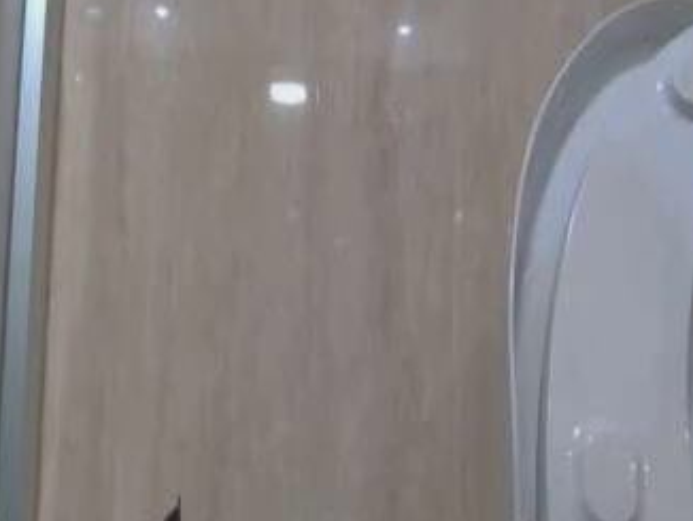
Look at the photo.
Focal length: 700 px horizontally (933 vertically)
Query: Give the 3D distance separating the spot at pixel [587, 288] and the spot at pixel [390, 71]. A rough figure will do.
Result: 316 mm
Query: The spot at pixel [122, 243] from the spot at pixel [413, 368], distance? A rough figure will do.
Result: 272 mm
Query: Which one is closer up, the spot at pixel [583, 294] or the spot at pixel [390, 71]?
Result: the spot at pixel [583, 294]
